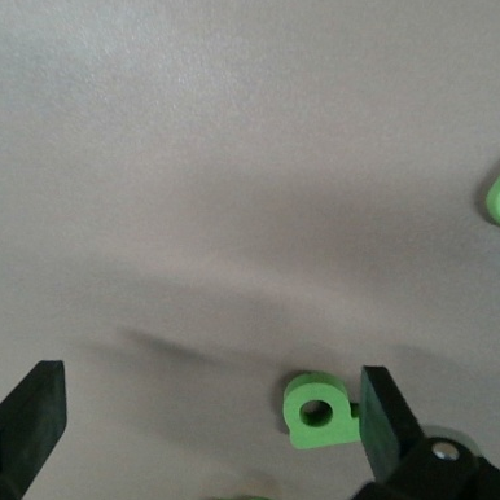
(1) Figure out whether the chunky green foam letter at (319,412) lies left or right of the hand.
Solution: right
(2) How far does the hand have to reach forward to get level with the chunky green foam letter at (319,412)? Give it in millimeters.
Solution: around 20 millimeters
